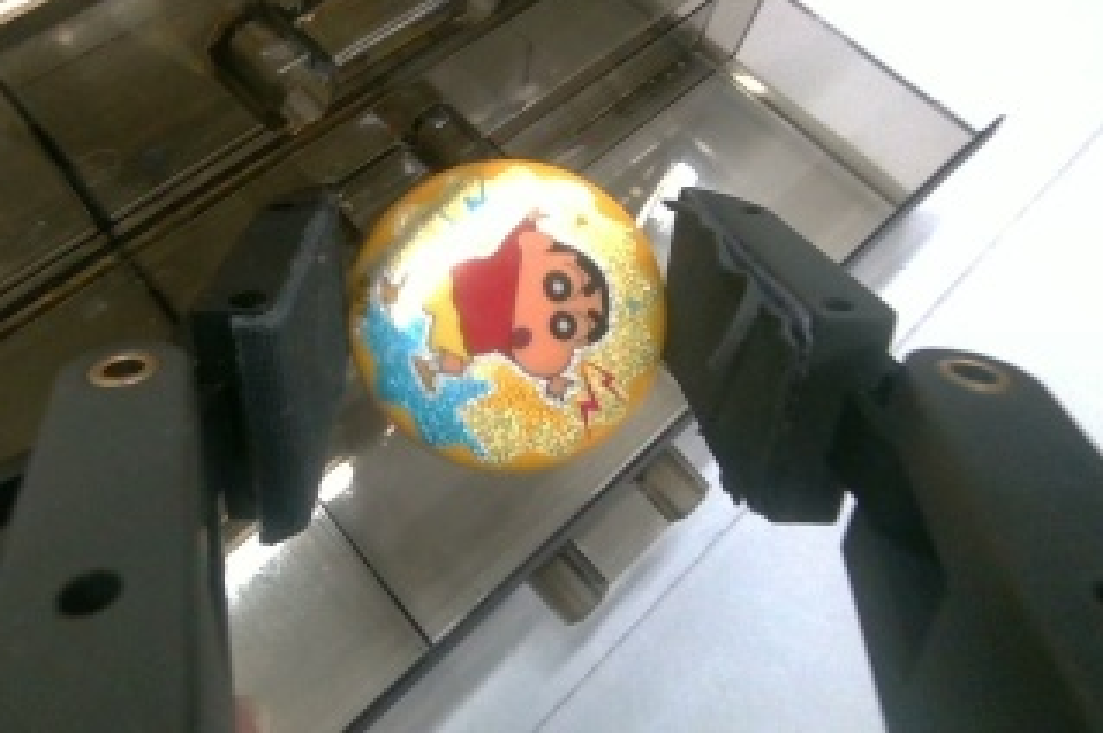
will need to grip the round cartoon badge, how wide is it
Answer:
39 millimeters
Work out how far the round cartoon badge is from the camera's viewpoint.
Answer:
92 millimeters
